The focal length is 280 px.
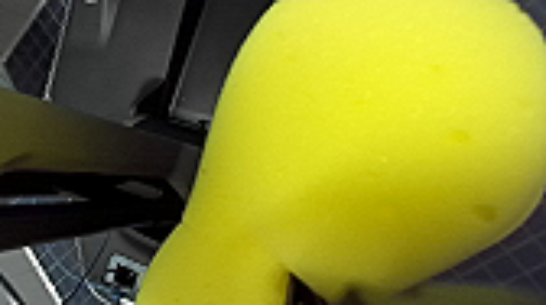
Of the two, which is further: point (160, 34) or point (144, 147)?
point (160, 34)

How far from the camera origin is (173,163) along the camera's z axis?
0.22 m

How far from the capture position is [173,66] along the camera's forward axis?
438 millimetres

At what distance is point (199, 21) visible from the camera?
46.0cm

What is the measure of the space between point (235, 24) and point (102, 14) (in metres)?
0.22

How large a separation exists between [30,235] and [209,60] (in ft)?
1.19

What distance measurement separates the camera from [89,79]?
468mm

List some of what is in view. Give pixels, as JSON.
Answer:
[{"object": "bright yellow sponge", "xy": [365, 147]}]

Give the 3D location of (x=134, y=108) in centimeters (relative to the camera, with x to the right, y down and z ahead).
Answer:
(-17.9, -6.4, 38.9)

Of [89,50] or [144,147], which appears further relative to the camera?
[89,50]

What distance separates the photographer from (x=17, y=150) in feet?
0.38

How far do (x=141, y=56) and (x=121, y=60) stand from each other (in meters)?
0.04

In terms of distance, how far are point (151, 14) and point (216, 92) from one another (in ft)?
0.52

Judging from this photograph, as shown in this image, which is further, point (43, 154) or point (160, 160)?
point (160, 160)

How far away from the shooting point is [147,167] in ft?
0.65

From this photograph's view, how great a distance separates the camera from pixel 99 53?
18.20 inches

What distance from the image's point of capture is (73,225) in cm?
16.3

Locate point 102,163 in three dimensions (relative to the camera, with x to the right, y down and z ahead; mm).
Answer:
(-91, 5, 159)
